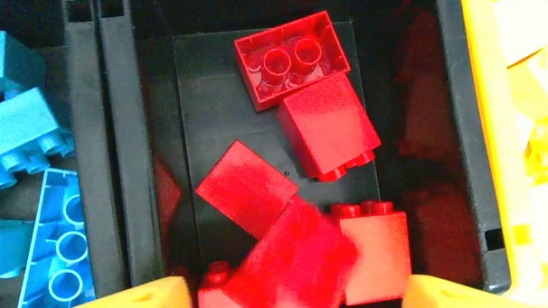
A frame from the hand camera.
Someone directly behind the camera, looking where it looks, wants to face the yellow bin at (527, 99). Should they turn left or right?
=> Right
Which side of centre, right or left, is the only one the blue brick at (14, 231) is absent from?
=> Right
